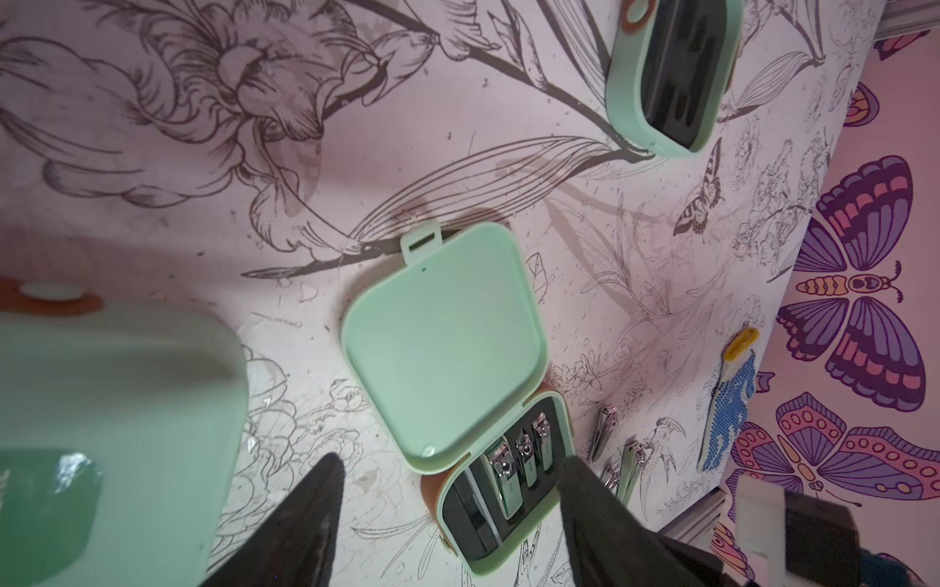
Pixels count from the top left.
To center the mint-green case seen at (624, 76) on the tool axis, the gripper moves 10 cm right and 10 cm up.
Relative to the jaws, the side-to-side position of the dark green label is 11 cm left.
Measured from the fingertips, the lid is 9 cm away.
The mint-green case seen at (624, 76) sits 19 cm from the camera.
